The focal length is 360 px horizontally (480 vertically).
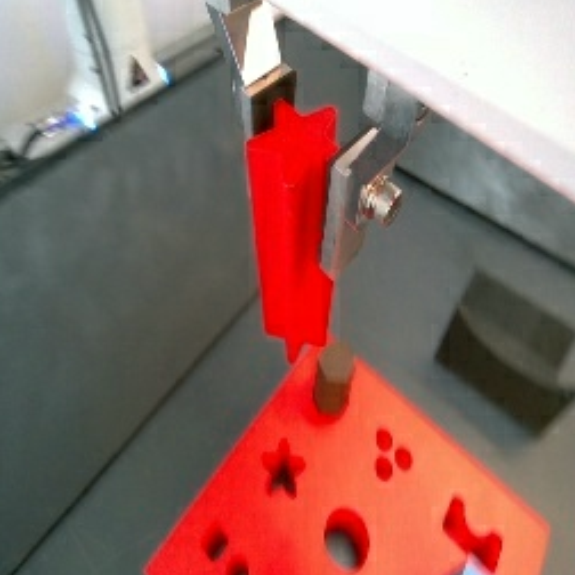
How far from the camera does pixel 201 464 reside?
36.1cm

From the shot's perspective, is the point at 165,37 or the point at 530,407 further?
the point at 165,37

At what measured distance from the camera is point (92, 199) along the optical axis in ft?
1.170

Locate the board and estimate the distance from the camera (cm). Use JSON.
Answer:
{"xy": [222, 525], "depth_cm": 28.7}

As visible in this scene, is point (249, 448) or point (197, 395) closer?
point (249, 448)

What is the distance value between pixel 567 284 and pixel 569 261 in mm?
27

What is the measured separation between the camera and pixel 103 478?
0.352 m

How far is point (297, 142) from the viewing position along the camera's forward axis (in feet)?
0.423

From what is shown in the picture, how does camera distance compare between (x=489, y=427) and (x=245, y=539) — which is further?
(x=489, y=427)

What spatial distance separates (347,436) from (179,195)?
27.0 centimetres

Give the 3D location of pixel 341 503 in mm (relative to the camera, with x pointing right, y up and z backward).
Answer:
(45, -135, -298)

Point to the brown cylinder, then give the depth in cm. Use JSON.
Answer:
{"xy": [331, 384], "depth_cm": 30.2}

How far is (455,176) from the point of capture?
567 millimetres

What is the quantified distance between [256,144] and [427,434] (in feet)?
0.924

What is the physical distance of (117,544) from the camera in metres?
0.322

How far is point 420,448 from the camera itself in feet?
1.057

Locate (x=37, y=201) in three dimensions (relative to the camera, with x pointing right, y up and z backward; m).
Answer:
(-0.237, 0.061, -0.330)

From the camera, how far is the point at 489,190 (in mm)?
544

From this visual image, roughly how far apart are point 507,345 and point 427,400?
0.393 feet
